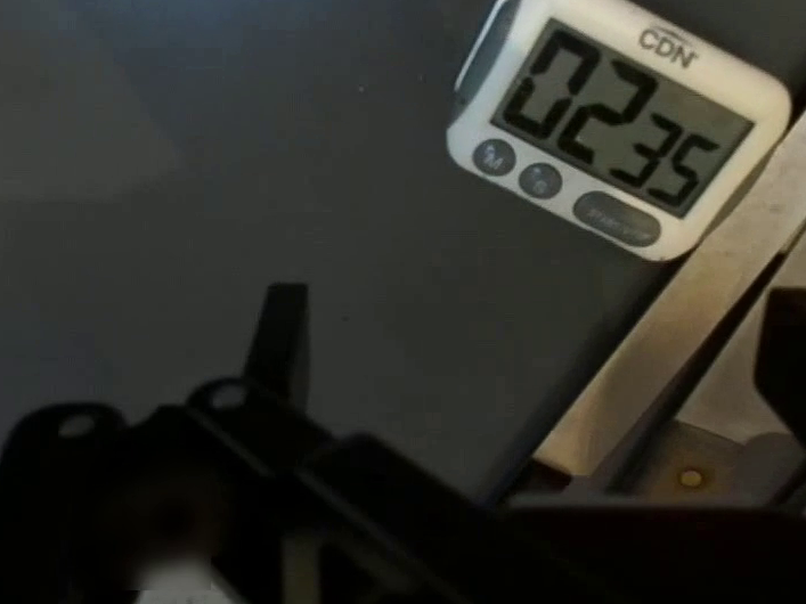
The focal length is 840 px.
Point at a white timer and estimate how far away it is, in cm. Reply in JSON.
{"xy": [619, 122], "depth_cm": 23.1}
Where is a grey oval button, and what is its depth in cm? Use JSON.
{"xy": [603, 213], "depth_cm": 24.1}
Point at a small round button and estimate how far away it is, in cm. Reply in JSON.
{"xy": [537, 177], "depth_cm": 23.9}
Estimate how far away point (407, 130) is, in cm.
26.8
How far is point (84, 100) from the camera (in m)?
0.280
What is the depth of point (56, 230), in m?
0.305
